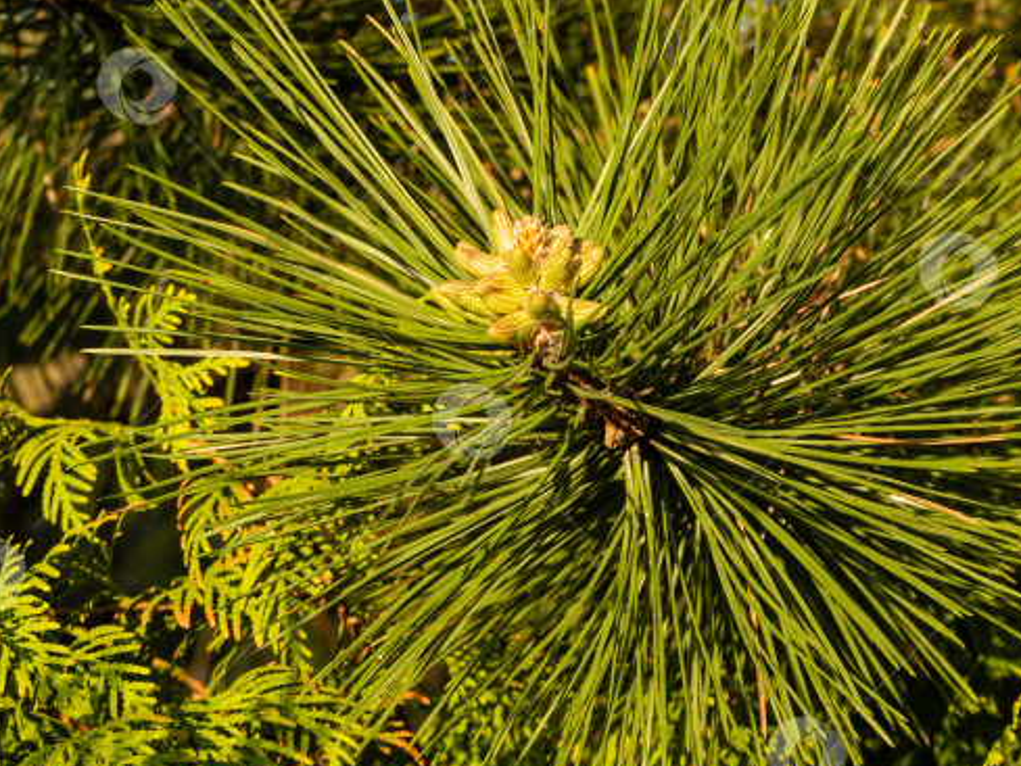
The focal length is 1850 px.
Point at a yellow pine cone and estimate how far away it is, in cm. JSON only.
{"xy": [525, 280], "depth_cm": 42.9}
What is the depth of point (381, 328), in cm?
44.1
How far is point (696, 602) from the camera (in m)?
0.461
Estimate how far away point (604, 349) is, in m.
0.448
